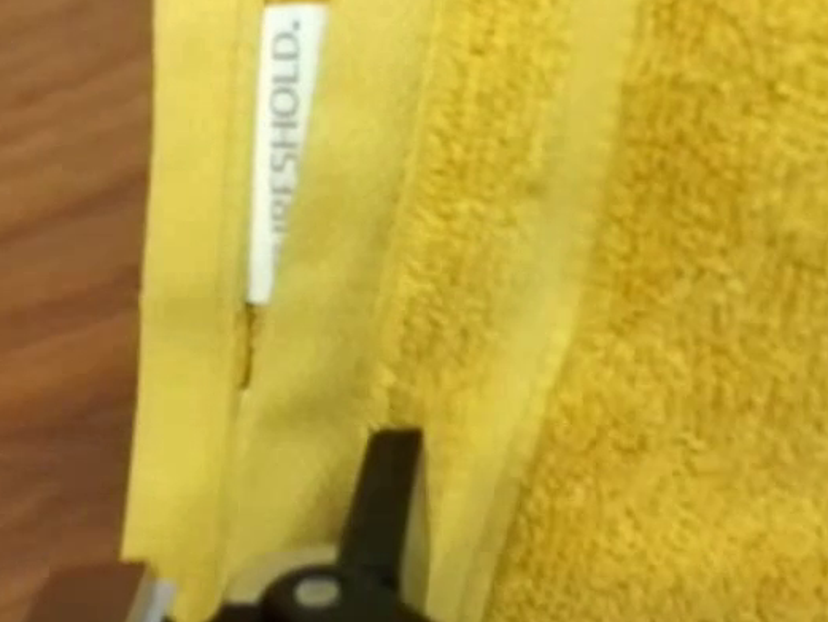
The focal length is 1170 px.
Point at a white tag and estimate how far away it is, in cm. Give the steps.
Pixel: (294, 23)
Endpoints: (248, 298), (297, 3)
Apparent size = √((297 - 248)² + (298 - 3)²) = 299 px
Physical size ≈ 4.2 cm
Depth = focal length · physical size / apparent size = 1170 · 4.2 / 299 = 16.4 cm
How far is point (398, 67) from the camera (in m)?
0.16
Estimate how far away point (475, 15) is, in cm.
15.7
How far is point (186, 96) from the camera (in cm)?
16.9
